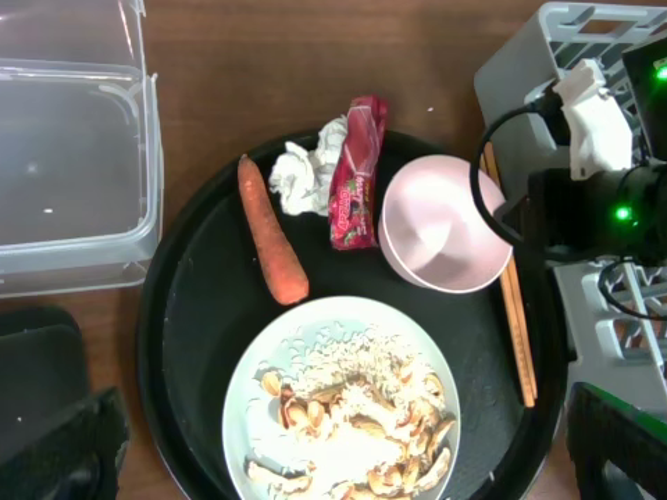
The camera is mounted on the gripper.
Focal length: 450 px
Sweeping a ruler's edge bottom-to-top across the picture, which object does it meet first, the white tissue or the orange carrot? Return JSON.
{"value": "the orange carrot"}

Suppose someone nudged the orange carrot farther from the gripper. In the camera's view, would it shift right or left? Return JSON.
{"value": "left"}

